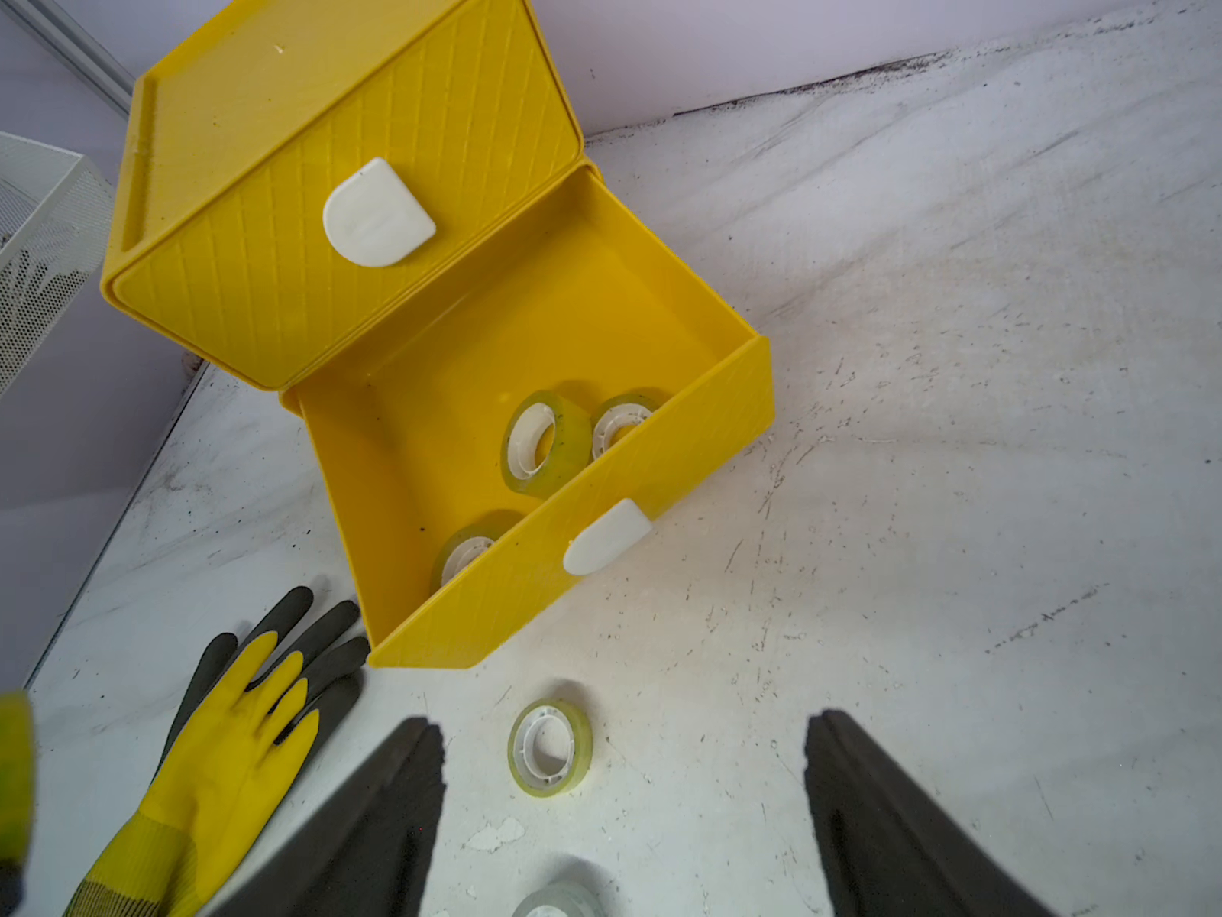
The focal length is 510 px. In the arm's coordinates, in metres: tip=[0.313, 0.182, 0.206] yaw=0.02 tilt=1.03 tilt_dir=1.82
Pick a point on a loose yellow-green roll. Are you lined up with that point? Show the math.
Loose yellow-green roll: pixel (550, 746)
Spot straight below the gripper: (757, 761)
Offset right in the image ≈ -0.111 m
Offset up in the image ≈ 0.006 m
Image right, in the arm's axes = (cos(yaw), sin(yaw)) = (cos(0.02), sin(0.02)) = (1.000, 0.020)
Image up, in the arm's axes = (-sin(yaw), cos(yaw)) = (-0.020, 1.000)
Move = offset right * image right + offset up * image up = -0.111 * (1.000, 0.020) + 0.006 * (-0.020, 1.000) = (-0.111, 0.004) m
New position = tip + move = (0.313, 0.182) + (-0.111, 0.004) = (0.202, 0.186) m
Distance to move = sqrt((-0.111)^2 + 0.004^2) = 0.111 m
Lined up (within 0.02 m)? 0.111 >= 0.02, so no
